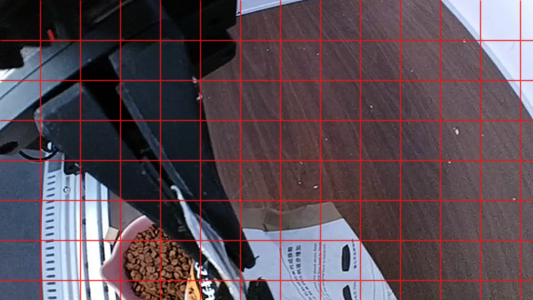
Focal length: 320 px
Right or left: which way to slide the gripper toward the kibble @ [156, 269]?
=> Relative to my fingers, the kibble @ [156, 269] is on my left.
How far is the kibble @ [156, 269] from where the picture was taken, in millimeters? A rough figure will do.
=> The kibble @ [156, 269] is at a depth of 316 mm.
